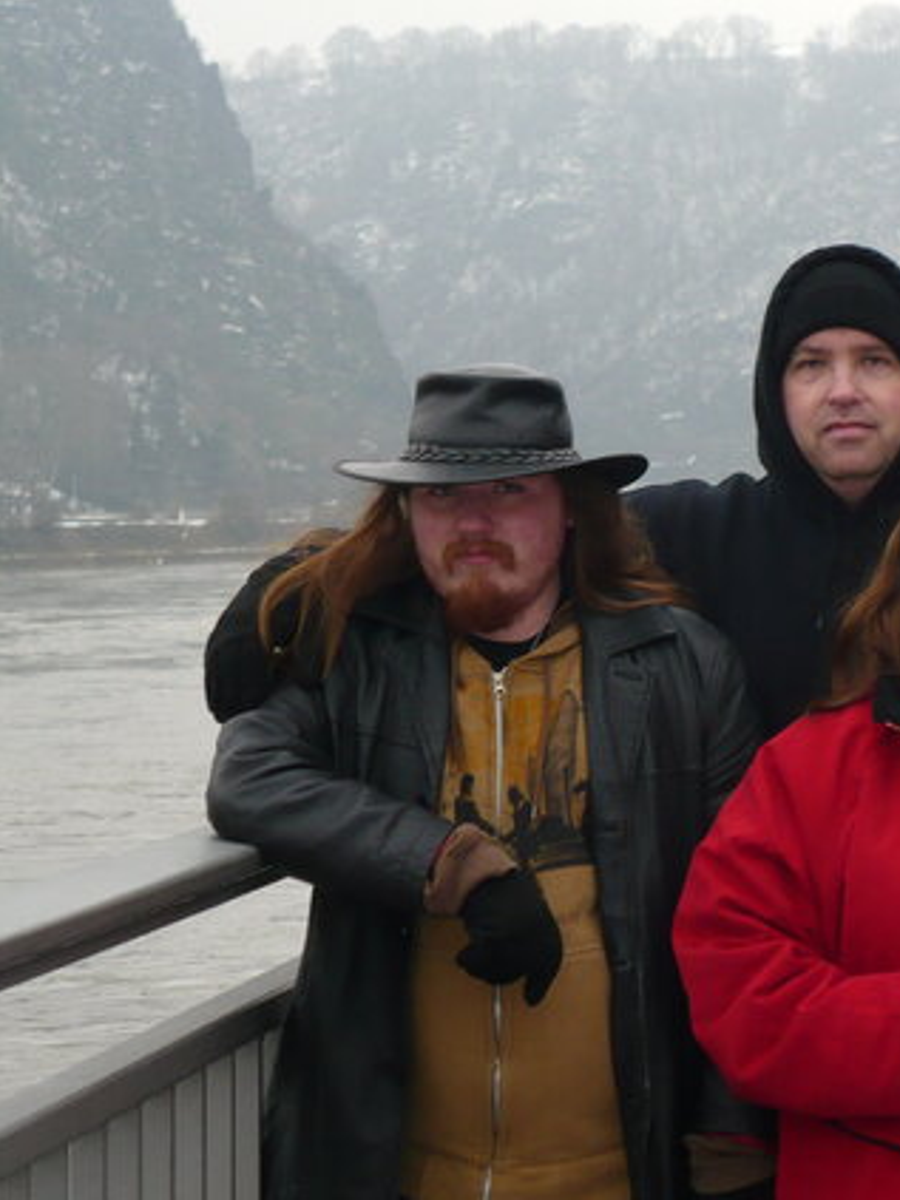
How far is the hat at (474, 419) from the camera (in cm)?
450.0
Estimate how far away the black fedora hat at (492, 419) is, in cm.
450.0
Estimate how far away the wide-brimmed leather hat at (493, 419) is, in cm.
450.0
